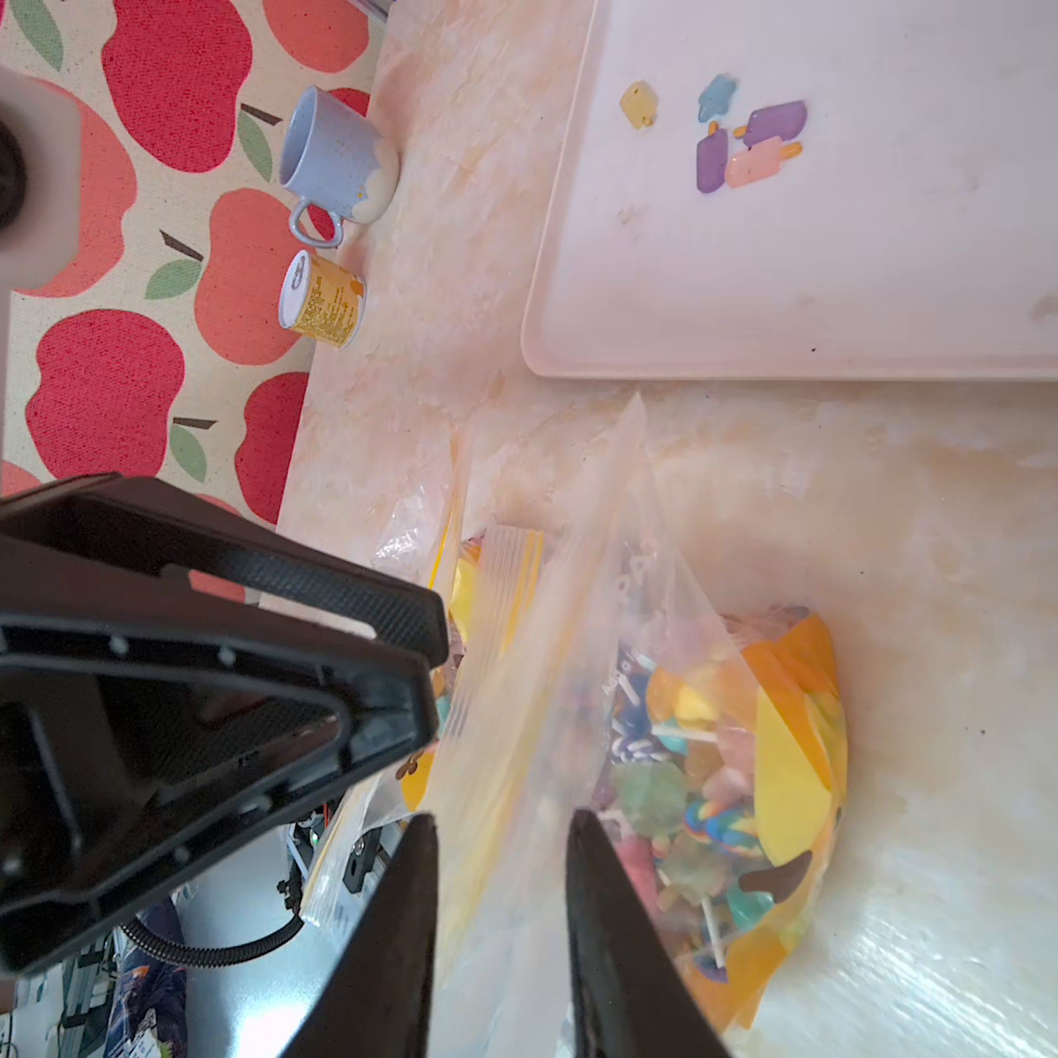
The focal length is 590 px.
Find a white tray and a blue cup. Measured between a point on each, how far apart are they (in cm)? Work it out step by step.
White tray: pixel (1051, 200), depth ~ 19.3 cm
Blue cup: pixel (340, 167), depth ~ 55.8 cm
Difference across the image ~ 38.8 cm
Depth difference = 55.8 - 19.3 = 36.5 cm
Straight-line distance = sqrt(difference across the image**2 + depth difference**2) = sqrt(38.8**2 + 36.5**2) = 53.3 cm
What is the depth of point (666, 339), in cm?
30.5
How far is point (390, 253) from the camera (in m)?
0.586
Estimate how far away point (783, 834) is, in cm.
16.3
